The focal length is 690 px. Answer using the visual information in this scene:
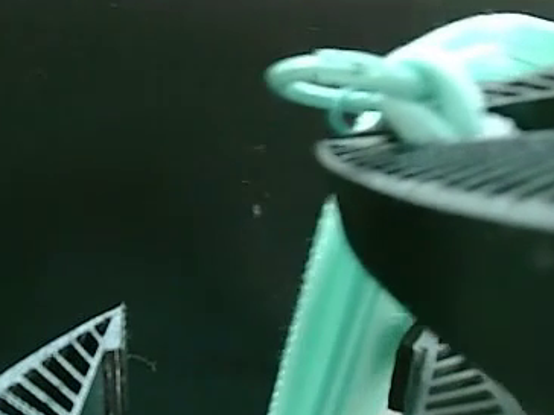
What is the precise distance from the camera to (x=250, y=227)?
14.68 inches

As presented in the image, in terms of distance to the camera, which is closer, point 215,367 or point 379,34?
point 215,367

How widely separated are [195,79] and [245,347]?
0.19 metres

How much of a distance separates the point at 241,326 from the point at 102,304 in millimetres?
74

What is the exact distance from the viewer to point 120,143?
0.41 m

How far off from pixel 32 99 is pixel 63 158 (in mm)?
59

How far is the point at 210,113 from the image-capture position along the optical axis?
42.4cm

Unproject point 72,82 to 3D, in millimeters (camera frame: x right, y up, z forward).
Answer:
(-134, 82, 444)

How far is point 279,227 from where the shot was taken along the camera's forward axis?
372 millimetres

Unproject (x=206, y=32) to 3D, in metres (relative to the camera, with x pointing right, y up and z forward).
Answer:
(-0.048, 0.118, 0.466)

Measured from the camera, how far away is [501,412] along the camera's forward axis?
10.3 cm

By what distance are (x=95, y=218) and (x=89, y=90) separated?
0.337ft

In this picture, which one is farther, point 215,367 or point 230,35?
point 230,35

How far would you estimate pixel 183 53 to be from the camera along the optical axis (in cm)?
45.5

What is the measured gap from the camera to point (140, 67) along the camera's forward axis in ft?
1.48

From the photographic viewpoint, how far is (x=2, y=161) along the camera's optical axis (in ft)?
1.34

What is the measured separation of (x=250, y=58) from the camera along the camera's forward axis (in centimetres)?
44.9

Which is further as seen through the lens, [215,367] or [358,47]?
[358,47]

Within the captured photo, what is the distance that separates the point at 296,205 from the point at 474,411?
27.9cm

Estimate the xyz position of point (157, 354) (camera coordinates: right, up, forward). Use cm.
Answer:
(-5.9, -7.3, 33.3)

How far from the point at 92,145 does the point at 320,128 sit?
0.453 feet
